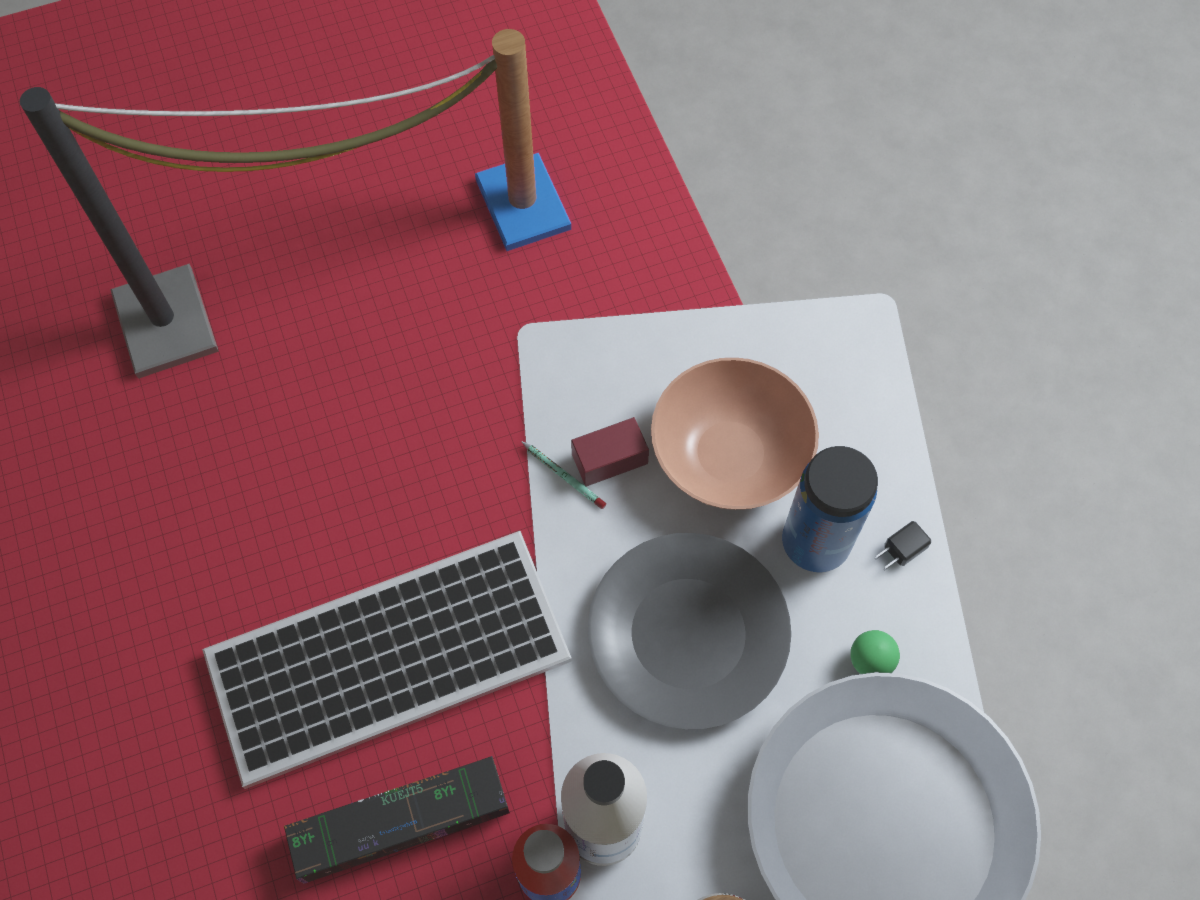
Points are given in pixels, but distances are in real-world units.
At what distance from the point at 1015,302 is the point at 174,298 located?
150.4cm

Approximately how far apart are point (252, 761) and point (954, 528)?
1.33 m

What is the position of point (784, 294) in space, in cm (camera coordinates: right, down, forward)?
(31.7, -26.7, 235.1)

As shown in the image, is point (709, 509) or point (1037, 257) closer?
point (709, 509)

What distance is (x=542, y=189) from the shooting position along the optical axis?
1.42 meters

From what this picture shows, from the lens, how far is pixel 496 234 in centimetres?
141.0

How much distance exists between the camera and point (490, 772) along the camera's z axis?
1152 mm

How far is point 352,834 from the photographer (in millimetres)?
1131

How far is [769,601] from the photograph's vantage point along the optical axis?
1230mm

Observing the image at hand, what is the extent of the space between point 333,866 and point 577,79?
0.85m

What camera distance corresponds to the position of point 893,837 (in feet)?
3.79

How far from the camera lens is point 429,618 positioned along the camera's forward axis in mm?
1222

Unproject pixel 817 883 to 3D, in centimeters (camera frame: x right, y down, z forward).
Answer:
(18.1, 36.1, 114.1)

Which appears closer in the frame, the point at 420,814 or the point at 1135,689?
the point at 420,814

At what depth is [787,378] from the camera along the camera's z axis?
4.211 ft

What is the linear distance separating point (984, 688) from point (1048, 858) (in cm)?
25.6
